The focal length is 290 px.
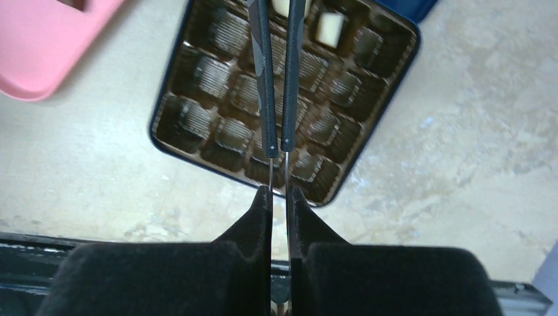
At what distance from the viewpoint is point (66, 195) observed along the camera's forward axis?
0.32 meters

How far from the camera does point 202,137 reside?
296 mm

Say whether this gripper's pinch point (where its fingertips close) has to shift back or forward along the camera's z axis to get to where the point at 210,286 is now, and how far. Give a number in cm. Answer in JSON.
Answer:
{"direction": "back", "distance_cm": 11.8}

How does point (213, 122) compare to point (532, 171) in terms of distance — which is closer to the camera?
point (213, 122)

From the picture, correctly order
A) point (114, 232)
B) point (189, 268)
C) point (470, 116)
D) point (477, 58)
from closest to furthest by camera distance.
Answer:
point (189, 268)
point (477, 58)
point (470, 116)
point (114, 232)

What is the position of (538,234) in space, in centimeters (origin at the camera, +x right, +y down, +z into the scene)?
(34.9, 9.8, 38.7)

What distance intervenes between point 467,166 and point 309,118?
0.21m

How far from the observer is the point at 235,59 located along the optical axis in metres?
0.26

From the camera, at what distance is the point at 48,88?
273mm

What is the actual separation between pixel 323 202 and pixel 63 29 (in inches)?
11.33

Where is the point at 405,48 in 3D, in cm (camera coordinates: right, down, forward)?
(10.2, -9.7, 24.0)

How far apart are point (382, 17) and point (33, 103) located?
0.34 m

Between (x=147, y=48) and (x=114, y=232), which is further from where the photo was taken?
(x=114, y=232)

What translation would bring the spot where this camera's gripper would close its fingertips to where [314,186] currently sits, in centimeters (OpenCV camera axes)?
(3.4, 1.0, 15.9)

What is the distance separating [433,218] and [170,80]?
34.4 cm

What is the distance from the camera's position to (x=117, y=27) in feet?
0.86

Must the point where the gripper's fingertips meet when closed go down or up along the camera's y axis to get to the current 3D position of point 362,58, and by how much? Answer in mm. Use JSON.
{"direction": "up", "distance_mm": 106}

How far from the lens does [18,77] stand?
0.27 metres

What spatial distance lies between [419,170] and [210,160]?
242mm

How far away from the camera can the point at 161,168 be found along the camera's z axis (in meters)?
0.32

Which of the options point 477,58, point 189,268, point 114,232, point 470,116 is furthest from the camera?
point 114,232

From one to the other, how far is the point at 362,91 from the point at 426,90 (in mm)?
76

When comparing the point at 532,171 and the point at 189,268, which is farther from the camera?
the point at 532,171

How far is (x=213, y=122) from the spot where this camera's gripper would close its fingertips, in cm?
13.3

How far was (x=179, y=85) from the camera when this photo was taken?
0.819 ft

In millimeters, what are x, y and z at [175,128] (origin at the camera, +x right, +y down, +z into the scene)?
(-108, -34, 283)

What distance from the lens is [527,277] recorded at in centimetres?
41.7
